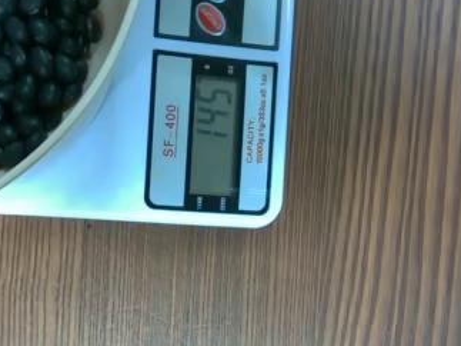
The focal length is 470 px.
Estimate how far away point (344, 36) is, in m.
0.220
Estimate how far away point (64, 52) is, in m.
0.167
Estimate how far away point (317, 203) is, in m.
0.222
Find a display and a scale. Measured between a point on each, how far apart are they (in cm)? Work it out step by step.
Display: pixel (211, 182), depth: about 20.2 cm
Scale: pixel (173, 159), depth: about 19.9 cm
Gap across the image: about 1.9 cm
Depth gap = 20.2 - 19.9 = 0.3 cm
Straight-line distance = sqrt(gap across the image^2 + depth gap^2) = sqrt(1.9^2 + 0.3^2) = 1.9 cm
